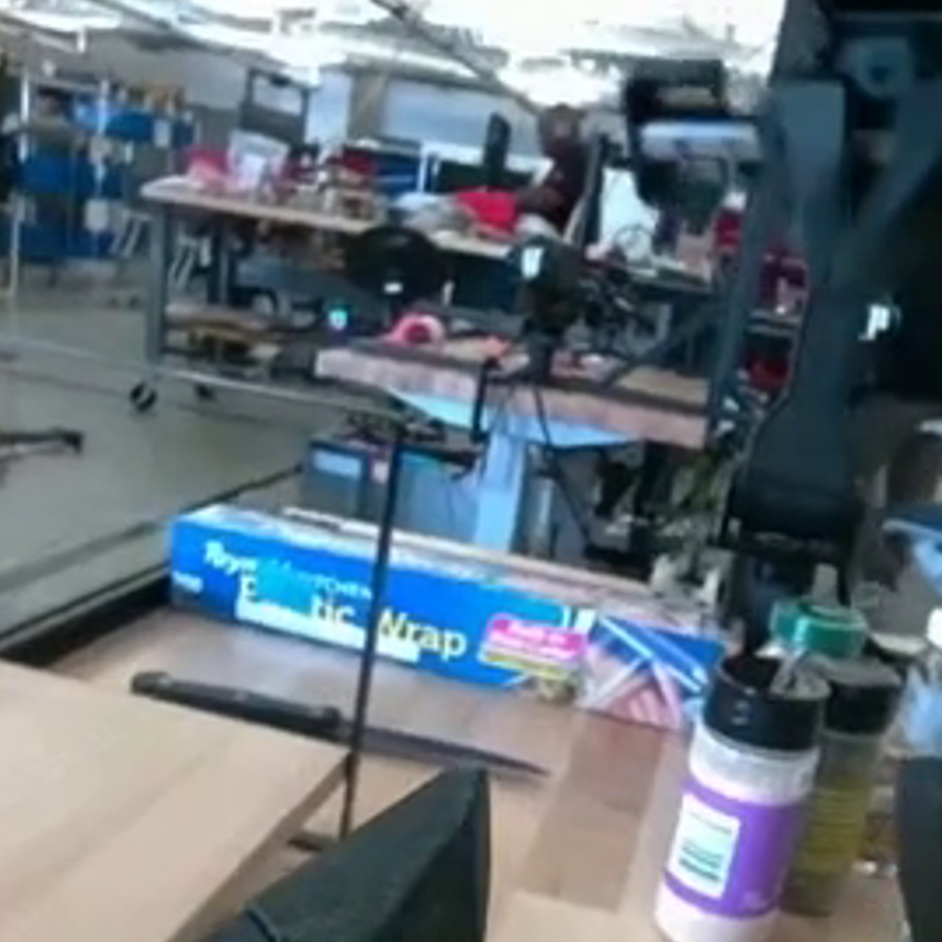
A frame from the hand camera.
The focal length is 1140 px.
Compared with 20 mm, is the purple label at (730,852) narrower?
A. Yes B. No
B
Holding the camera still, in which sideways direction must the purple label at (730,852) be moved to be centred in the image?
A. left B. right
A
